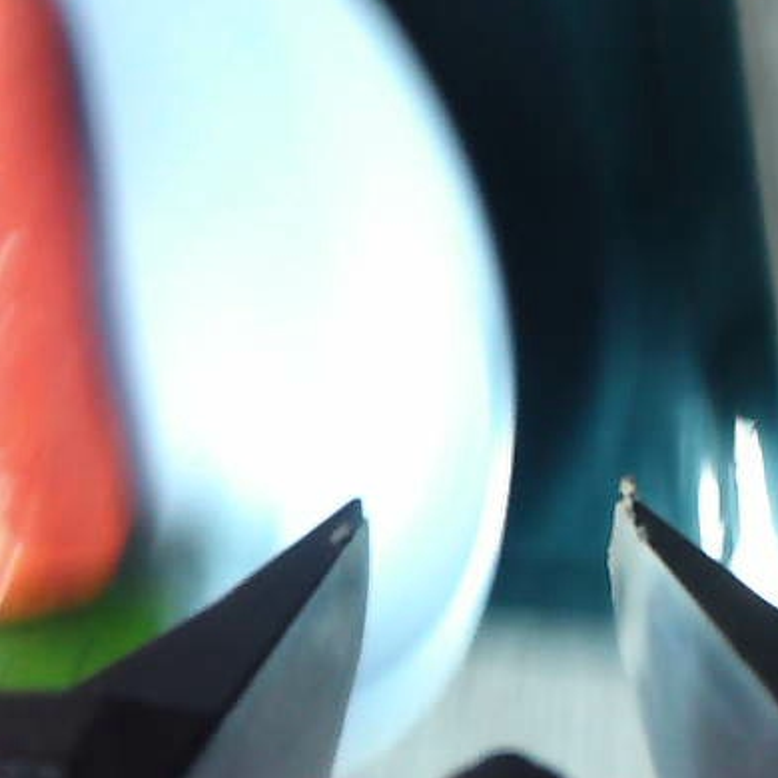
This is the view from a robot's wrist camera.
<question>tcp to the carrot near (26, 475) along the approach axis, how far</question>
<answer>6.3 centimeters</answer>
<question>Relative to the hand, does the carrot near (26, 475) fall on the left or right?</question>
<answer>left</answer>
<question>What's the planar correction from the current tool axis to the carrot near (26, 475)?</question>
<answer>9.8 centimeters left and 2.1 centimeters down</answer>
